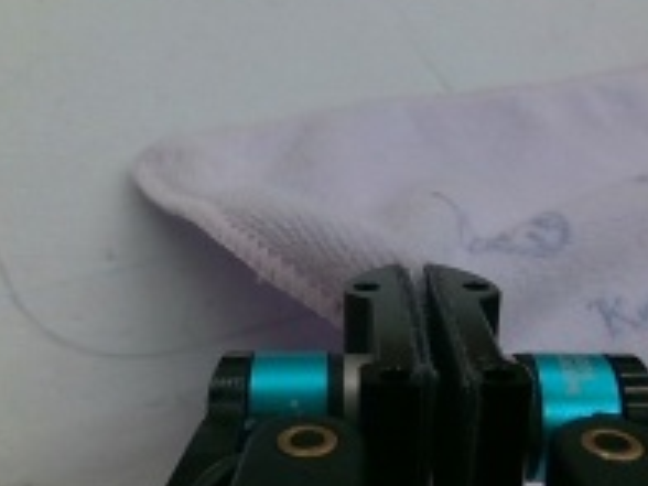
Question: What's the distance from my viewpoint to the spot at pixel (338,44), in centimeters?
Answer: The spot at pixel (338,44) sits about 23.9 centimeters away.

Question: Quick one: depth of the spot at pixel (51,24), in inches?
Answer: 8.2 inches.

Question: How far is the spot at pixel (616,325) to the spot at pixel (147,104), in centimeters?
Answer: Around 13.4 centimeters, point to point.

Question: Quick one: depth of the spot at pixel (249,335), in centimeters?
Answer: The camera is 16.0 centimeters from the spot at pixel (249,335).

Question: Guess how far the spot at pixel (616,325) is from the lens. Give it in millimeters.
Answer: Roughly 165 millimeters.

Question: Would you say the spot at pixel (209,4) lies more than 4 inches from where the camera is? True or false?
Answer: true

